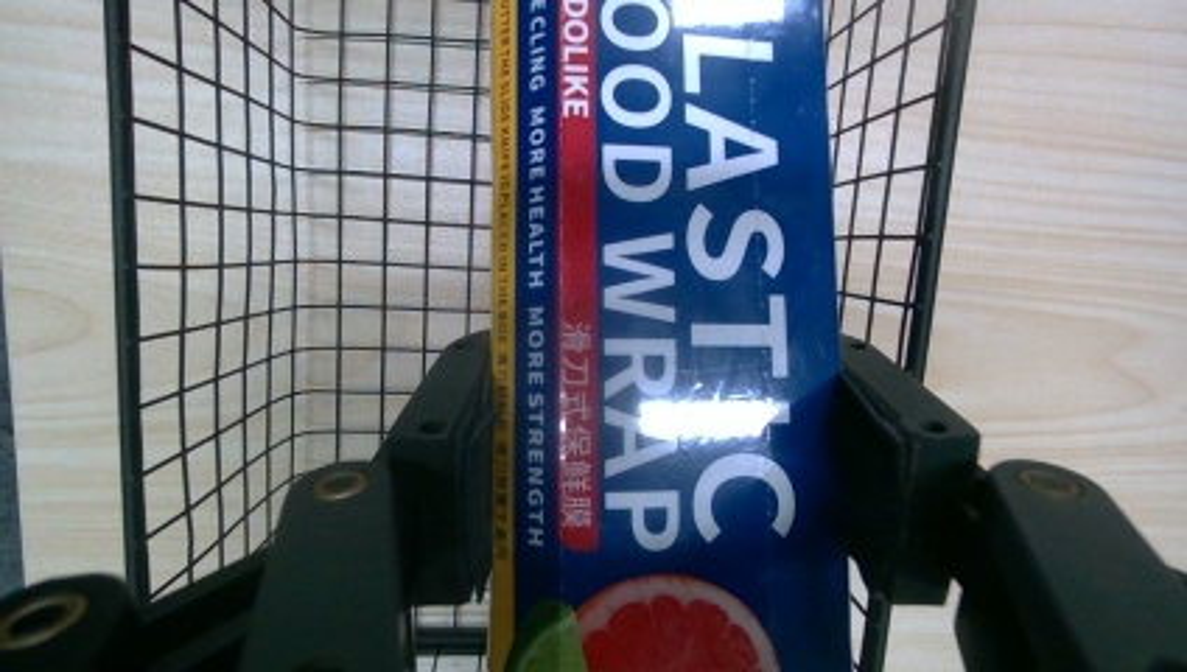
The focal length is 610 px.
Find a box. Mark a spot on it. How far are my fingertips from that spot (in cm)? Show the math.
Where the fingertips would meet: pixel (645, 376), depth ≈ 11.4 cm
Box: pixel (673, 567), depth ≈ 7.7 cm
Forward = object depth − fingertip depth = 7.7 − 11.4 = -3.7 cm
Right of the fingertips ≈ 0.1 cm
Down from the fingertips ≈ 2.2 cm
Total distance = √(forward² + right² + down²) = √((-3.7)² + 0.1² + 2.2²) = 4.3 cm
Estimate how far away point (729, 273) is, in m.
0.082
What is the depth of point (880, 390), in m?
0.080
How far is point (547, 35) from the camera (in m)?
0.083
